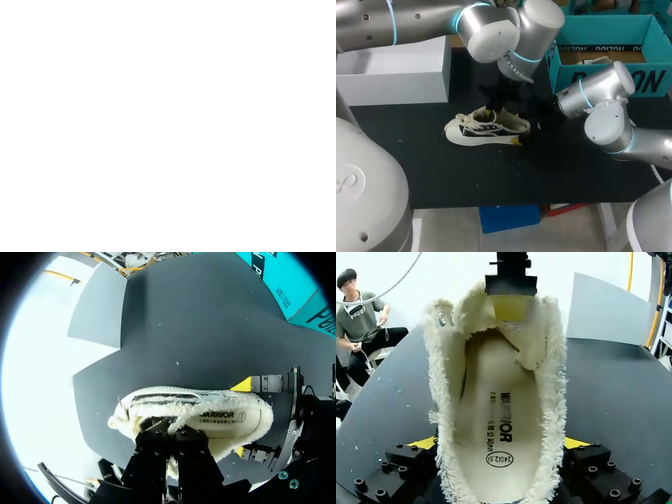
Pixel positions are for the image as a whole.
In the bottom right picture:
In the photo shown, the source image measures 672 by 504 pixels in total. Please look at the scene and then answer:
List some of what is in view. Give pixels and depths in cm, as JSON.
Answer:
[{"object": "pale insole", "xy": [498, 428], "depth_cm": 11.0}]

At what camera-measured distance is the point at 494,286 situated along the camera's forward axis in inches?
3.03

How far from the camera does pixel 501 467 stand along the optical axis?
0.290ft

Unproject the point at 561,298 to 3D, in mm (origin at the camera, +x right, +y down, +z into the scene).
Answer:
(124, -169, 279)

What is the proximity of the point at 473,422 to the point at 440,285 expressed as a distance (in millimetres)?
1501

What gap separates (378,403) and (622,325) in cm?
50.2

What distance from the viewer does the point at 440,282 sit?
114.5 centimetres

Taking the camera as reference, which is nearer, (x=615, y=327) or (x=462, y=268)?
(x=615, y=327)

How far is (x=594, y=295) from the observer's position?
0.235 metres

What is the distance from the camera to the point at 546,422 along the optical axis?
80 mm

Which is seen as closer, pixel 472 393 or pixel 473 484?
pixel 473 484

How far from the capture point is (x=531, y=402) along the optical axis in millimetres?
121

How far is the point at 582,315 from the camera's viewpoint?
0.265 metres

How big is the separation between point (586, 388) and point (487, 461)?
14.9 centimetres

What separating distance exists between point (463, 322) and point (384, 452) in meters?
0.142

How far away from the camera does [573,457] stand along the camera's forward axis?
0.068 metres

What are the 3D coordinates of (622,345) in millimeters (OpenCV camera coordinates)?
(303, -84, 297)
